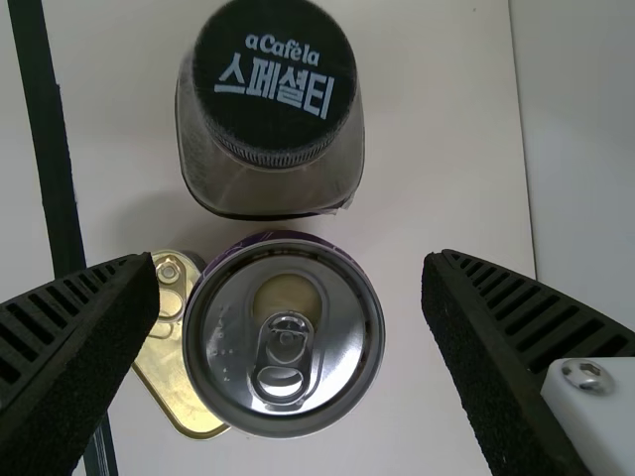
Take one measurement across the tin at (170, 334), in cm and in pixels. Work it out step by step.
True span ≈ 9.9 cm
Endpoints: (158, 251), (186, 436)
Span in the image = √((186 - 158)² + (436 - 251)²) = 187 px
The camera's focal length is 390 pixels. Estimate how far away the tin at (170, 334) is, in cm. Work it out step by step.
Depth = focal length · true span / span in the image = 390 · 9.9 / 187 = 20.6 cm
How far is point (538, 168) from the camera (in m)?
0.27
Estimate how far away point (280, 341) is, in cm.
10.5
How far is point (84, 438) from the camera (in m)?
0.08
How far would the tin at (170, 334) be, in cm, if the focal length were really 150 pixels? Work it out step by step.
Depth = focal length · true span / span in the image = 150 · 9.9 / 187 = 7.9 cm
